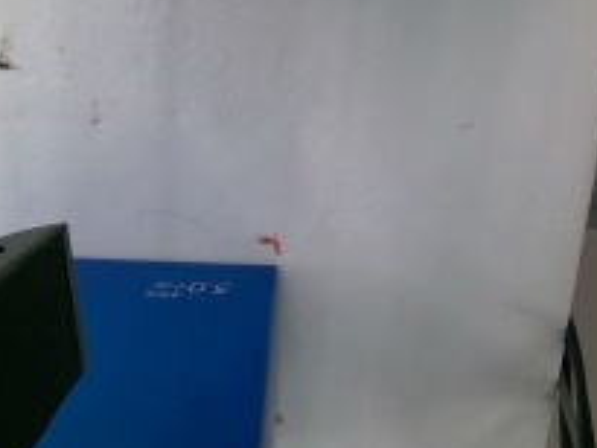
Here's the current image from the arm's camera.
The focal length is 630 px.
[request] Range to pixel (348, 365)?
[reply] 30.7 cm
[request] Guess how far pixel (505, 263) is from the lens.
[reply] 28.9 cm
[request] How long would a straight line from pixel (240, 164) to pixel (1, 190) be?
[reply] 10.5 cm
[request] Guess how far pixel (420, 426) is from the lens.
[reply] 31.8 cm
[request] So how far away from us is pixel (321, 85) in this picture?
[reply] 26.6 cm
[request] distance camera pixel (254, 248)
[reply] 28.8 cm
